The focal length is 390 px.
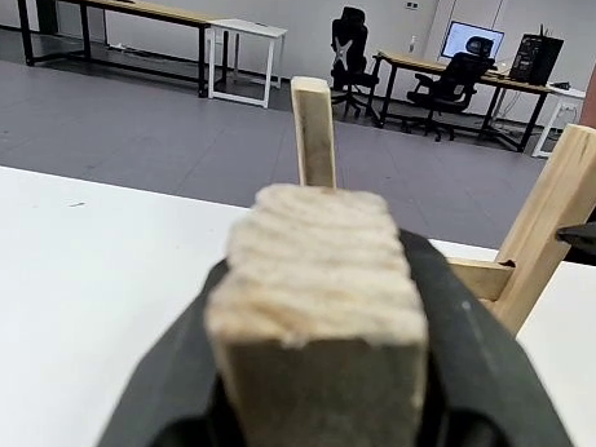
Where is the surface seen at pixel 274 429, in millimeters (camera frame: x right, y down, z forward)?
(-4, 32, 61)

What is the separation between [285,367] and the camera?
0.058 metres

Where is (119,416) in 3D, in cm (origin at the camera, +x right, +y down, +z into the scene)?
(-2.7, 2.9, 5.9)

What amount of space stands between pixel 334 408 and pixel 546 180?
0.243 metres

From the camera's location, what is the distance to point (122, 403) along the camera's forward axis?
0.060 meters

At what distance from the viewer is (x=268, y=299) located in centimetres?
6.3

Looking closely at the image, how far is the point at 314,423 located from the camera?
0.060 meters

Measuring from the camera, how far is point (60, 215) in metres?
0.467

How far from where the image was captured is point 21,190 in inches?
19.52

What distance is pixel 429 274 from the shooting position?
7.0cm

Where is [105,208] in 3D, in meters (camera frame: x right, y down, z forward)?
(-0.239, -0.018, 0.492)

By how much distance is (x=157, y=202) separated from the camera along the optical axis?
0.524m

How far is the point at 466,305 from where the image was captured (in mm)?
65

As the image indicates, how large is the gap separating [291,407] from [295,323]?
0.013 meters
